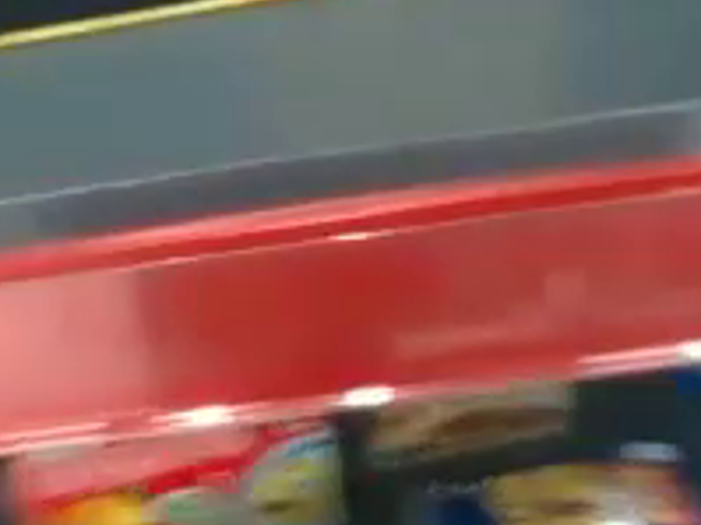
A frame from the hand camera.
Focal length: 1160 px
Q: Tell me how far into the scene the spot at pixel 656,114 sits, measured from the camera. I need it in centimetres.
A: 20.4 centimetres
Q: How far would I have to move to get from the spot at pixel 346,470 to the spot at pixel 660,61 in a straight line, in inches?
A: 13.8 inches
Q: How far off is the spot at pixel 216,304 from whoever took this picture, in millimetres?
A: 202 millimetres
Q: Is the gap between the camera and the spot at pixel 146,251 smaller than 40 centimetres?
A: yes
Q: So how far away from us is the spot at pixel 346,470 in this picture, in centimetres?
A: 53.2 centimetres
